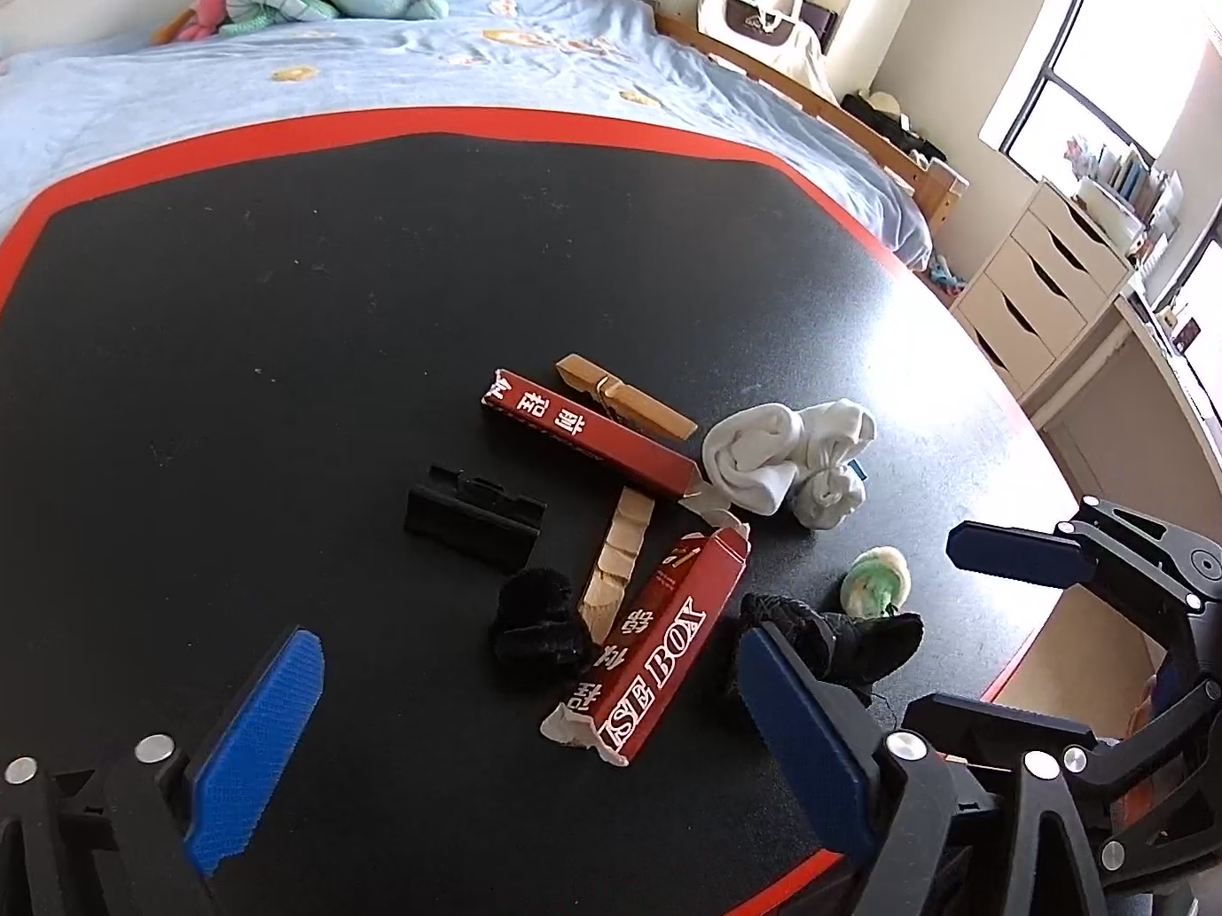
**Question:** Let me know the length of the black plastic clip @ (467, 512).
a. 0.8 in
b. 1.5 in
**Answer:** b

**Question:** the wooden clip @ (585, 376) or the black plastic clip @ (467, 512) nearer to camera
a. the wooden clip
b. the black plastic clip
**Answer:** b

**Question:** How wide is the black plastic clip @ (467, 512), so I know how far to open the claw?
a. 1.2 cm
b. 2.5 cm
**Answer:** b

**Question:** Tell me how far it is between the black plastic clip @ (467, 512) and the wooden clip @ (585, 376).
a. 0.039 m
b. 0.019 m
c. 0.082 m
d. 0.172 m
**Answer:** c

